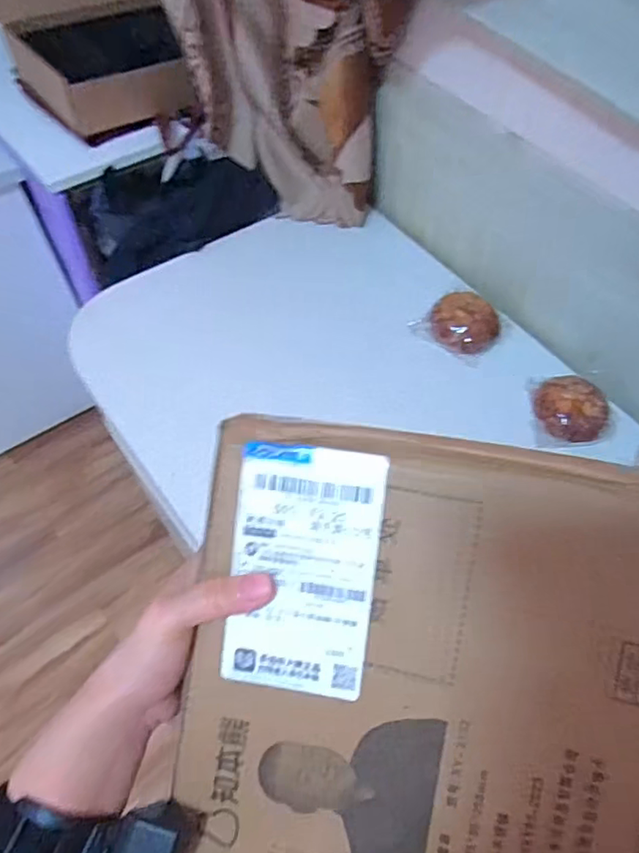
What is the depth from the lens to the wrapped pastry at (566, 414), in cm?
80.8
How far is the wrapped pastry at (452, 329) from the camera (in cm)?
90.2
